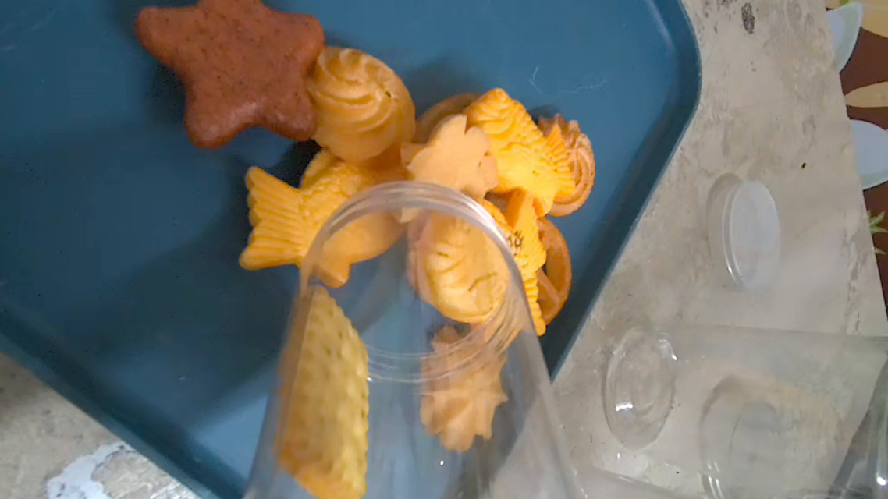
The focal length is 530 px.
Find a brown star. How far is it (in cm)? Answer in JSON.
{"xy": [240, 52], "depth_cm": 14.6}
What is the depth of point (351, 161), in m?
0.164
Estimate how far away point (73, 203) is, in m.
0.138
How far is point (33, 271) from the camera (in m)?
0.133
